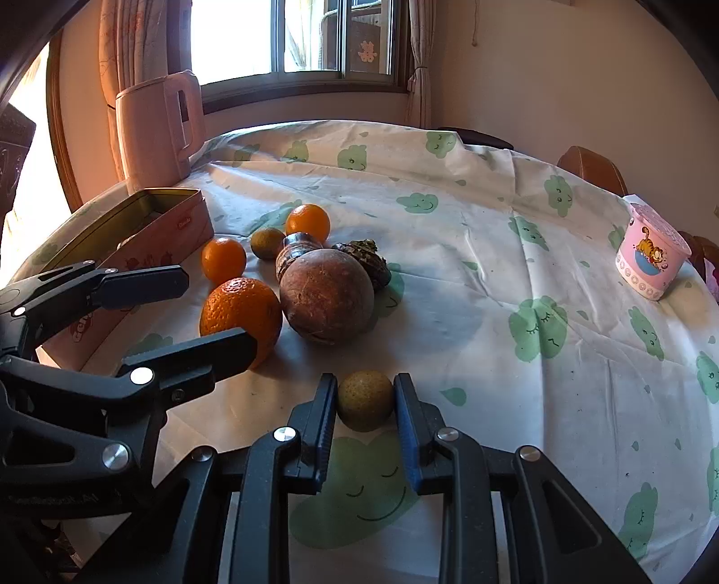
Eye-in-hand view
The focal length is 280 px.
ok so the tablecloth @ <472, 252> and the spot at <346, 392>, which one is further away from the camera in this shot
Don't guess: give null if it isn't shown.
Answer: the tablecloth @ <472, 252>
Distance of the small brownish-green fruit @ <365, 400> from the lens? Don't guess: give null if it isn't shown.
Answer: 10.3cm
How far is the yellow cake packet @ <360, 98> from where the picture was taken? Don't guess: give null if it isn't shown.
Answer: null
